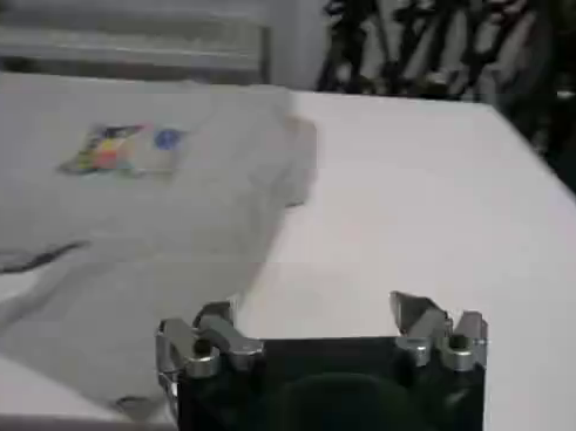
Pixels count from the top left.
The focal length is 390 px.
The camera sees the point at (104,295) at a depth of 13.9 in.
Seen from the camera, the point at (570,285) lies further off than the point at (556,388) by about 3.0 in.
In this image, the point at (489,98) is behind the point at (352,257) by roughly 29.0 in.
The scene depth at the point at (116,356) is 11.8 in.
The point at (117,344) appears at a camera distance of 12.2 in.
